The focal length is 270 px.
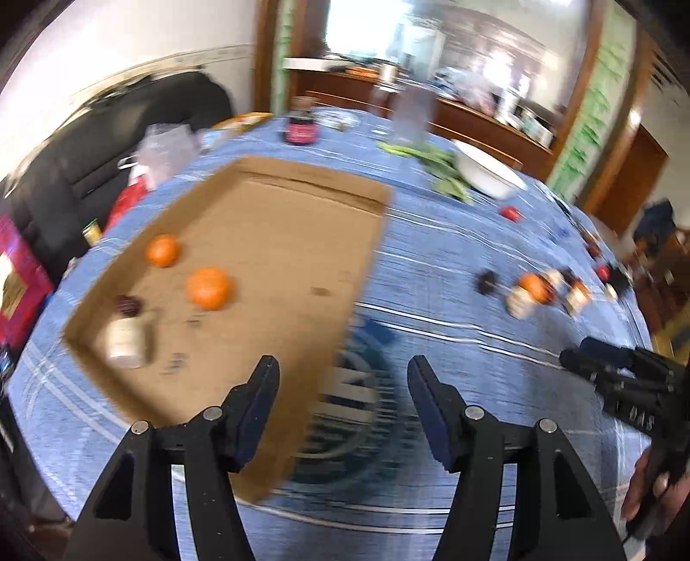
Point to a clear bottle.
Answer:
(409, 112)

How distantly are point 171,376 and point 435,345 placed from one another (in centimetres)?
20.6

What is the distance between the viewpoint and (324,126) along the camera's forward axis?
1.626 feet

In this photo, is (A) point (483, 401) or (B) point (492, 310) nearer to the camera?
(A) point (483, 401)

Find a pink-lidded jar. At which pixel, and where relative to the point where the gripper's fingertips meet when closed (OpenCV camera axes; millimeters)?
(299, 130), offset (-76, -313, 265)

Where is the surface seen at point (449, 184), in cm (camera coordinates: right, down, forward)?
(17.6, -17.7, 39.3)

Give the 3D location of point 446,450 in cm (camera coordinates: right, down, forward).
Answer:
(3.1, 4.8, 6.5)

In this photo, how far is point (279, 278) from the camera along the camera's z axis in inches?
8.75

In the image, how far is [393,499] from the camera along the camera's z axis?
0.417ft

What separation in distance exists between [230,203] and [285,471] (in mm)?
283

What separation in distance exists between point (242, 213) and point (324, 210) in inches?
3.72

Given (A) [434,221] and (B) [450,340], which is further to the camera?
(A) [434,221]

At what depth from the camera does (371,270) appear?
9.77 inches

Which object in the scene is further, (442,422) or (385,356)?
(385,356)

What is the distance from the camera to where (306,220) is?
27.7 cm

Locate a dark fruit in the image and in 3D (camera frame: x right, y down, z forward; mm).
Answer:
(127, 304), at (-181, 12, 166)

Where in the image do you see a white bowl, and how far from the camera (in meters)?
(487, 173), 0.354 meters

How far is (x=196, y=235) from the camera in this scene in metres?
0.244

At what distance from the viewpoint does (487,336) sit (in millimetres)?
218

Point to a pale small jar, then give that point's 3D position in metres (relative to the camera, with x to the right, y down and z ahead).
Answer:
(126, 341), at (-0.149, 0.035, 0.134)

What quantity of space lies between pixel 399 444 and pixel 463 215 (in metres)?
0.309

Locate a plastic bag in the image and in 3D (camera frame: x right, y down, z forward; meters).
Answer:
[166, 149], at (-0.490, -0.389, 0.531)

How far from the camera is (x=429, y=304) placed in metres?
0.232
